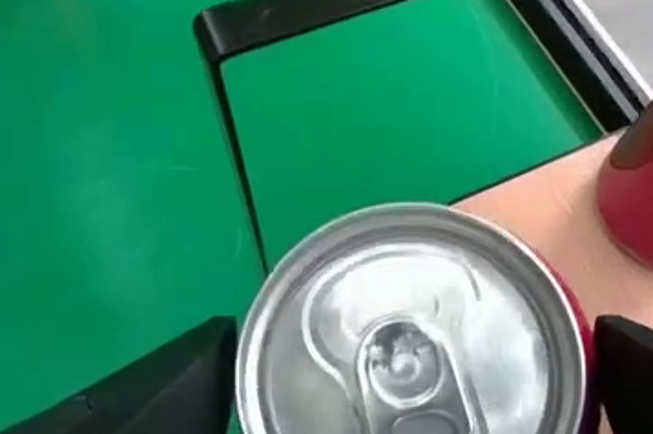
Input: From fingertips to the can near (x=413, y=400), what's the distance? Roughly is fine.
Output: Approx. 2 cm
